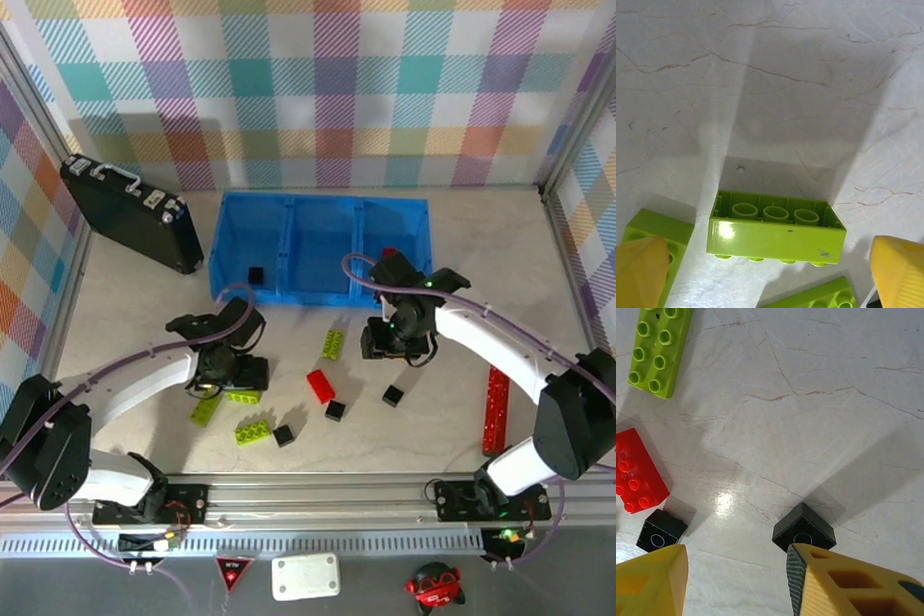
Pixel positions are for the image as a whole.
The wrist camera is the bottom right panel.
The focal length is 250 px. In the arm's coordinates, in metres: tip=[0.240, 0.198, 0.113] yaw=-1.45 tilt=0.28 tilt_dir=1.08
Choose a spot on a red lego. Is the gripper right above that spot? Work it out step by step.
Red lego: pixel (629, 469)
Going straight down, the gripper lands at: (767, 469)
Offset right in the image ≈ -0.102 m
Offset up in the image ≈ 0.000 m
Image right, in the arm's axes = (cos(yaw), sin(yaw)) = (cos(-1.45), sin(-1.45)) = (0.121, -0.993)
Image up, in the arm's axes = (-sin(yaw), cos(yaw)) = (0.993, 0.121)
Move = offset right × image right + offset up × image up = -0.102 × (0.121, -0.993) + 0.000 × (0.993, 0.121) = (-0.012, 0.101) m
New position = tip + move = (0.240, 0.198) + (-0.012, 0.101) = (0.228, 0.299) m
Length of the move = √((-0.012)² + 0.101²) = 0.102 m
Lined up (within 0.02 m)? 0.102 ≥ 0.02, so no
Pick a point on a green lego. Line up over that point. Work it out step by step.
Green lego: pixel (659, 348)
Going straight down, the gripper lands at: (767, 469)
Offset right in the image ≈ -0.072 m
Offset up in the image ≈ 0.085 m
Image right, in the arm's axes = (cos(yaw), sin(yaw)) = (cos(-1.45), sin(-1.45)) = (0.121, -0.993)
Image up, in the arm's axes = (-sin(yaw), cos(yaw)) = (0.993, 0.121)
Move = offset right × image right + offset up × image up = -0.072 × (0.121, -0.993) + 0.085 × (0.993, 0.121) = (0.076, 0.082) m
New position = tip + move = (0.240, 0.198) + (0.076, 0.082) = (0.316, 0.280) m
Length of the move = √(0.076² + 0.082²) = 0.112 m
Lined up to begin with (within 0.02 m)? 0.112 ≥ 0.02, so no
